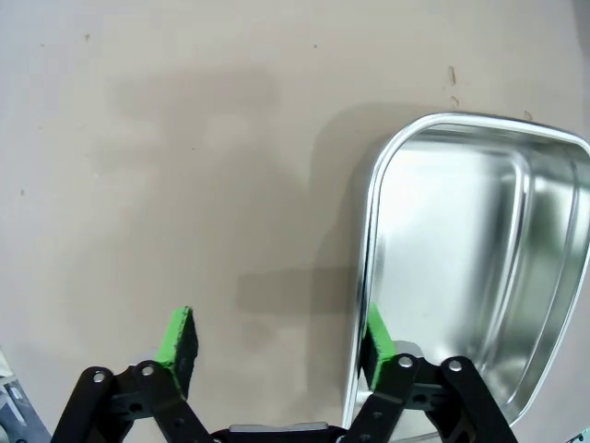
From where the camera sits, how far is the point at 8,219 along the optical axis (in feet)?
0.50

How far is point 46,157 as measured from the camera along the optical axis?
0.14 metres

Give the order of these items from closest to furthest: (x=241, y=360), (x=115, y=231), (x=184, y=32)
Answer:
(x=184, y=32)
(x=115, y=231)
(x=241, y=360)

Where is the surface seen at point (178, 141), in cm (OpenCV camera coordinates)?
(-5.6, -4.0, 15.0)

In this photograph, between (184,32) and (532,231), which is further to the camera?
(532,231)

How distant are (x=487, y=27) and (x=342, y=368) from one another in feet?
0.72

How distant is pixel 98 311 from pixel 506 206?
0.817 feet

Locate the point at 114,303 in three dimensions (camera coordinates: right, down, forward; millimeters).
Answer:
(-105, 45, 172)

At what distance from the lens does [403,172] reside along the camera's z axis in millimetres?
159

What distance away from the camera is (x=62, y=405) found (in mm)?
197

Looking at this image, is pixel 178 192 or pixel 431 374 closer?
pixel 431 374

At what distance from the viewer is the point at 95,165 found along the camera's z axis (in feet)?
0.49

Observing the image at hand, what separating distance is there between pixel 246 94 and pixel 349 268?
0.10m

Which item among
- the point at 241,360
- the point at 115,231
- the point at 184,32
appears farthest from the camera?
the point at 241,360

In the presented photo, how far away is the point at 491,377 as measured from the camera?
0.625 feet

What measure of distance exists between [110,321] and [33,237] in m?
0.07

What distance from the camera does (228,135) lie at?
0.494 feet

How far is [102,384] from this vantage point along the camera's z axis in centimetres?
8.4

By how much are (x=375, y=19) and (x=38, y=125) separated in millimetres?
186

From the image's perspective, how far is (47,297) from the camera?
0.17m

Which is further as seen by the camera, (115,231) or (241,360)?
(241,360)

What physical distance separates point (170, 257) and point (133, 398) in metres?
0.09

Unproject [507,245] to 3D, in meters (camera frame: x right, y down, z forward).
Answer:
(0.128, 0.012, 0.174)
